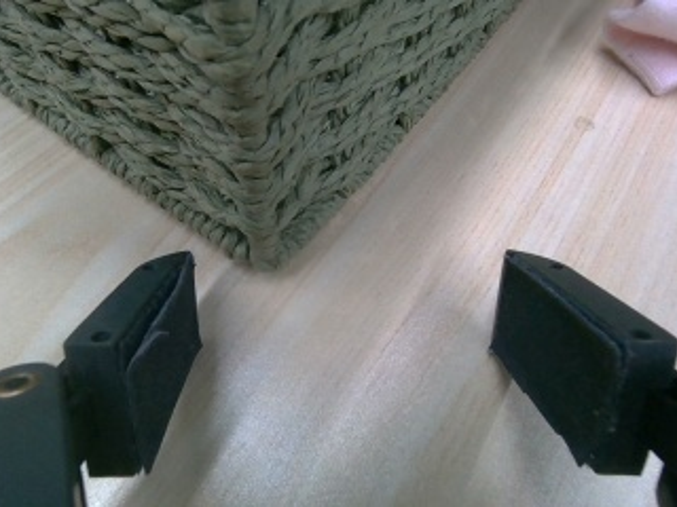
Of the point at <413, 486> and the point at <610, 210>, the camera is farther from the point at <610, 210>.
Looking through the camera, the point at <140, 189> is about 12.1 cm away.
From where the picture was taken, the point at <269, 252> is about 10.7 cm away.
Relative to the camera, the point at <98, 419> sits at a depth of 6.2 cm.
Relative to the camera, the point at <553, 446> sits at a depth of 10.0 cm.
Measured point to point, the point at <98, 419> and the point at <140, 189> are 7.4 cm apart.
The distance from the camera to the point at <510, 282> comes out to 8.6 cm.
